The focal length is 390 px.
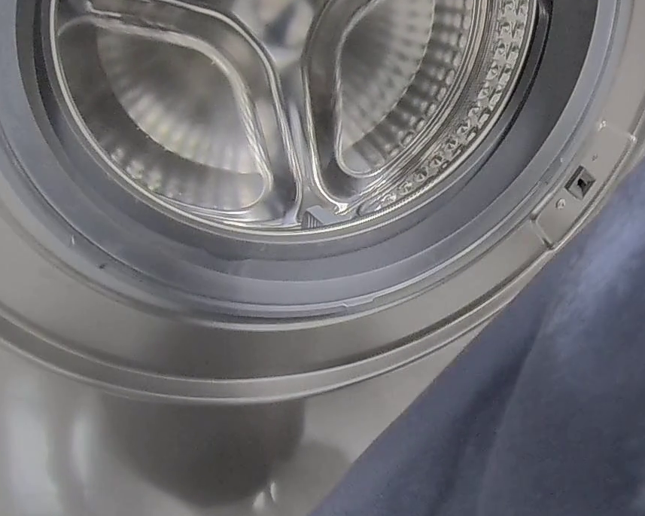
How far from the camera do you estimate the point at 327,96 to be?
1.565ft

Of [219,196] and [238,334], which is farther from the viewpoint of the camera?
[219,196]

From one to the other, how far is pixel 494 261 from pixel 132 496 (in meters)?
0.343

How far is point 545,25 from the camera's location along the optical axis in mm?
232

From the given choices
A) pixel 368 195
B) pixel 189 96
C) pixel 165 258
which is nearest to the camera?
pixel 165 258

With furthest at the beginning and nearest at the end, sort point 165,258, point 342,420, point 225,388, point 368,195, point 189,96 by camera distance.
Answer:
point 368,195 → point 189,96 → point 342,420 → point 225,388 → point 165,258

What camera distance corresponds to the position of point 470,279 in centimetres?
27.6

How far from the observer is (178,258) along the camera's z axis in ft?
0.742

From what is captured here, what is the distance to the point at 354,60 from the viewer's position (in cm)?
46.2

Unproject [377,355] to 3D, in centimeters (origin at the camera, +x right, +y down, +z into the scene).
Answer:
(3.9, 7.2, 28.9)

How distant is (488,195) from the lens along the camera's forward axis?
259 mm

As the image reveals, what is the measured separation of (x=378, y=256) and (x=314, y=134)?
0.274m

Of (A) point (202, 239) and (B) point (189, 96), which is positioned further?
(B) point (189, 96)

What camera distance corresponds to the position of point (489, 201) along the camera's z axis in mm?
253

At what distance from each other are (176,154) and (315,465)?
0.354 meters

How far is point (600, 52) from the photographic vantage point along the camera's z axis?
0.196 m

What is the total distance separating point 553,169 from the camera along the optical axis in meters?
0.237

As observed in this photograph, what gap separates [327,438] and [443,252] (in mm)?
188

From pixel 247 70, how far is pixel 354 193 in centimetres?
20.7

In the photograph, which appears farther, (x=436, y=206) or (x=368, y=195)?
(x=368, y=195)

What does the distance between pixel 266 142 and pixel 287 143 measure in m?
0.026

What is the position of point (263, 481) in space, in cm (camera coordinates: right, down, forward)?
(-6.6, 19.3, 32.7)

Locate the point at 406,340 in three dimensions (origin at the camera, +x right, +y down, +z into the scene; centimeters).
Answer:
(6.2, 6.2, 29.0)
